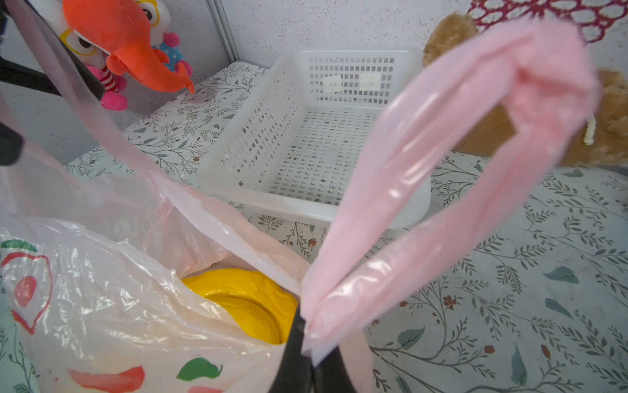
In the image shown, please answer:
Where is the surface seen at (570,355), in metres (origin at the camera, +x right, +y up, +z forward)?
(0.250, -0.147, 0.212)

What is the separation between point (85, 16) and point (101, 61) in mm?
88

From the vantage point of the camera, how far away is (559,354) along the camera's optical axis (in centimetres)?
21.3

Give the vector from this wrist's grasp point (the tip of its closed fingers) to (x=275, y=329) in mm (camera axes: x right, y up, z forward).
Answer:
(-33, -65, 104)

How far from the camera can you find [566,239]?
27.2 centimetres

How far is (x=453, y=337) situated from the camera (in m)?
0.230

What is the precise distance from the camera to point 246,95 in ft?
1.870

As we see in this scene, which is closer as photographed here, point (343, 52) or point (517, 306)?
point (517, 306)

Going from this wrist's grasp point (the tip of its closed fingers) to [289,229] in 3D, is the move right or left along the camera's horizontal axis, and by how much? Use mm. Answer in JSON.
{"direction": "left", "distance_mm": 34}

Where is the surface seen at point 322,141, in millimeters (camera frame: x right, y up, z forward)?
(21, 93, 428)

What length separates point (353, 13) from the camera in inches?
17.58

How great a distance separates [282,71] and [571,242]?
48.7 cm

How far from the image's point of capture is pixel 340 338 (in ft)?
0.236

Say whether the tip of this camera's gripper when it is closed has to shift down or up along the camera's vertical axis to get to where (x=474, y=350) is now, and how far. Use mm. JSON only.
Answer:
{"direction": "down", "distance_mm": 99}

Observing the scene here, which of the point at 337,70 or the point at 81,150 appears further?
the point at 81,150

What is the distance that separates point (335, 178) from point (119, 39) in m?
0.477

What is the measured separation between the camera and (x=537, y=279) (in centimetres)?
25.1

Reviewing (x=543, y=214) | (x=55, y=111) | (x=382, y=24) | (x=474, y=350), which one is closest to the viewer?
(x=474, y=350)

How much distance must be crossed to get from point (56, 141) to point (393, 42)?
78.5cm

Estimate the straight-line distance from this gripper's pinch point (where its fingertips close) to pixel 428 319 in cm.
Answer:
21.1

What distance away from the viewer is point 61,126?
509 mm

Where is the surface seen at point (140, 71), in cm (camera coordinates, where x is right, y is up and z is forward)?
(-35.5, 23.2, 45.3)

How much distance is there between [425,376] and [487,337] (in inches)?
3.05

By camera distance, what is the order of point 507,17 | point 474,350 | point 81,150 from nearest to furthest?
point 474,350 < point 507,17 < point 81,150

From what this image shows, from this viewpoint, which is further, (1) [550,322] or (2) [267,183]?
(2) [267,183]

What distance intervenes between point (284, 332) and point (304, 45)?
59.3 centimetres

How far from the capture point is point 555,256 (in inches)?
10.33
